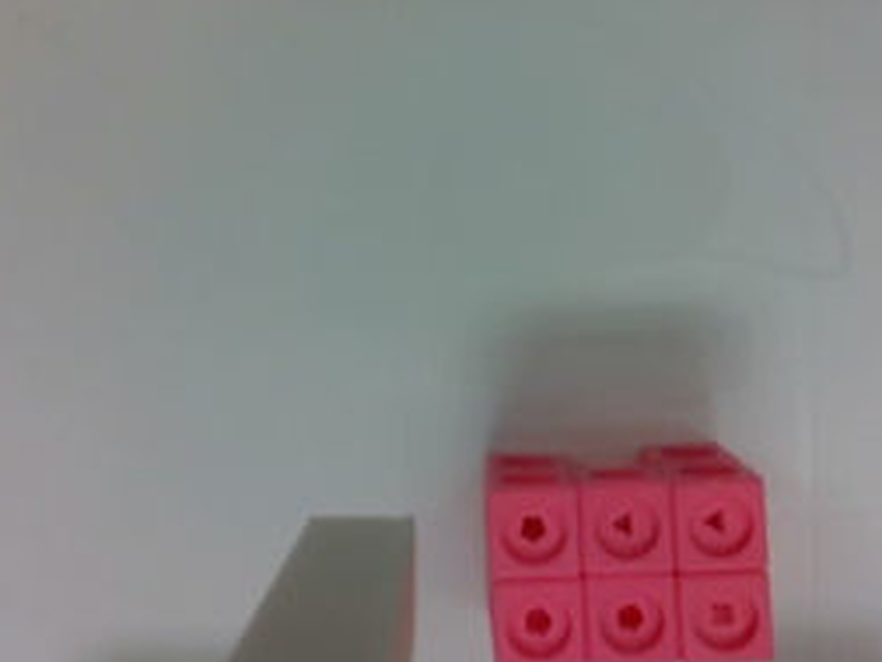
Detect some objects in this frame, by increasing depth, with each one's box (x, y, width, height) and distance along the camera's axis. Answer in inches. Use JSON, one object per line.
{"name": "pink plastic cube", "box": [486, 455, 95, 126], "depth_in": 8.9}
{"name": "pink plastic cube", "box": [578, 466, 98, 108], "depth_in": 9.0}
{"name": "pink plastic cube", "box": [640, 445, 126, 126], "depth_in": 9.0}

